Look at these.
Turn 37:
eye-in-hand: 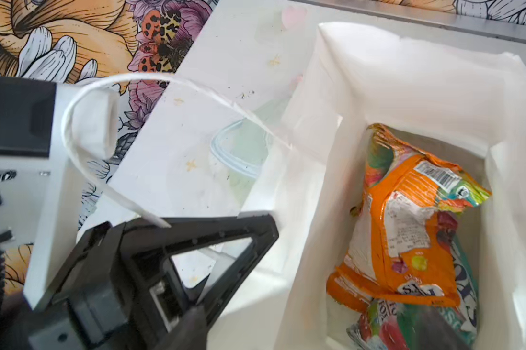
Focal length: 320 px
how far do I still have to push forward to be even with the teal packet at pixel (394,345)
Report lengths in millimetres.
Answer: Looks like 126 mm.
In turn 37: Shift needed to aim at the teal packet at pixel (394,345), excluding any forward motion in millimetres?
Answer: Correction is 81 mm to the right and 205 mm down.
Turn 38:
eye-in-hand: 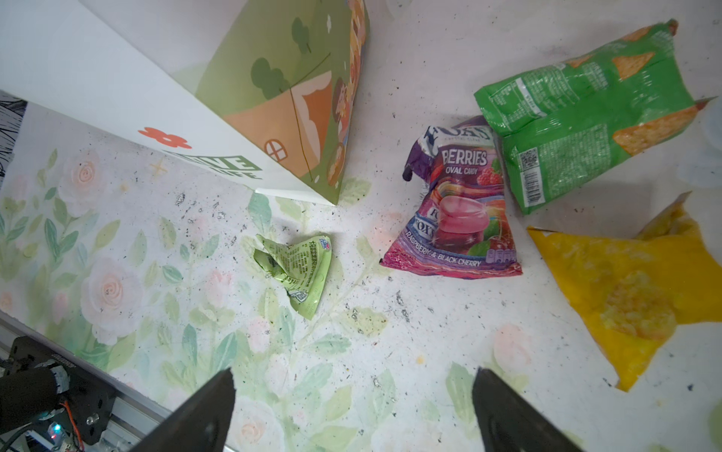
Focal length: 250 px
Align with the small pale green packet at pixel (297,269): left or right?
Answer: Going by the photo, left.
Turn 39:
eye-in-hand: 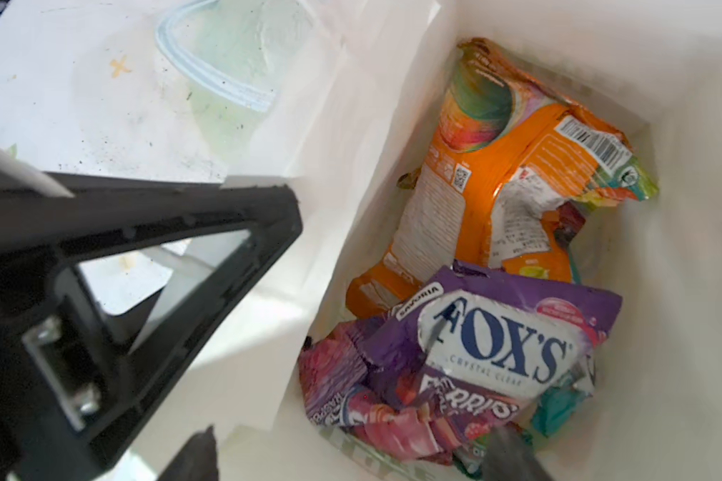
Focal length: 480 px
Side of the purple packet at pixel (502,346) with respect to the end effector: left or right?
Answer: Right, judging by the image.
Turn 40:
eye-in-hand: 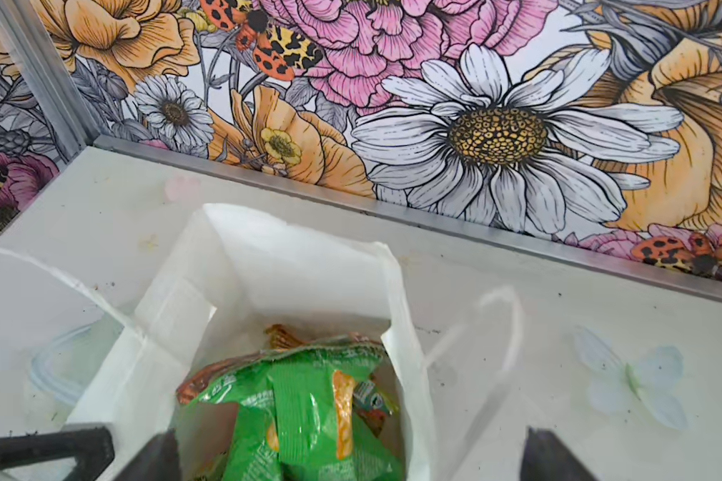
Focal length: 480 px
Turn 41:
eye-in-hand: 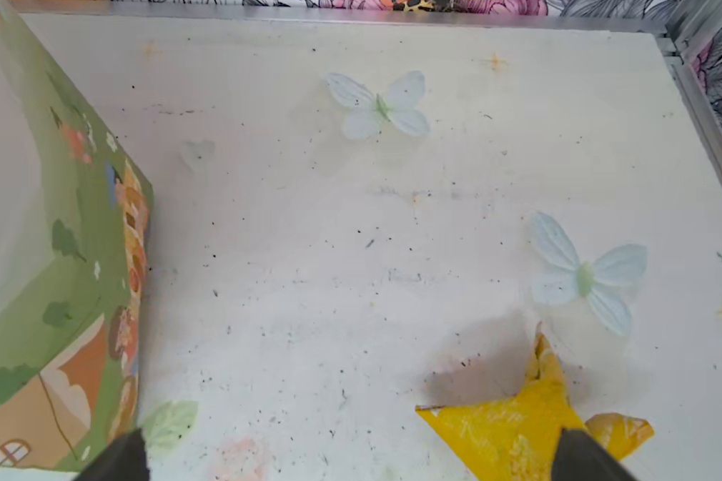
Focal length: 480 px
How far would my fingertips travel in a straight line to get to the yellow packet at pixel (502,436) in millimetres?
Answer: It measures 231 mm.
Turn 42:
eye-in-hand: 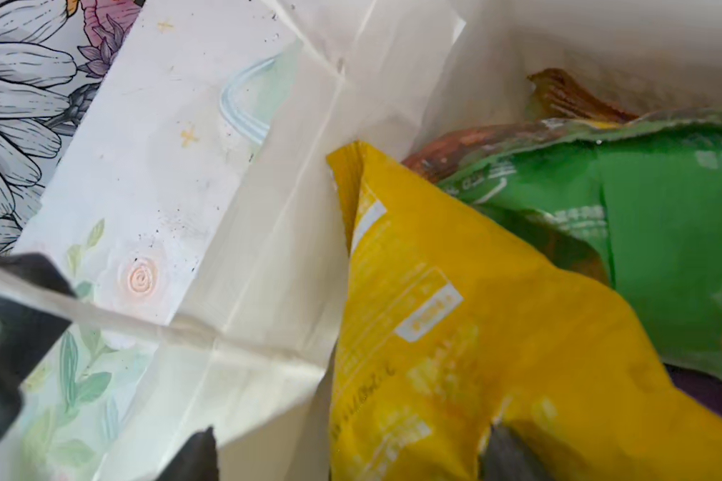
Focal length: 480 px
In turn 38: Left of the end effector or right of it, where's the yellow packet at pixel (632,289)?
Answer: I'd say right.
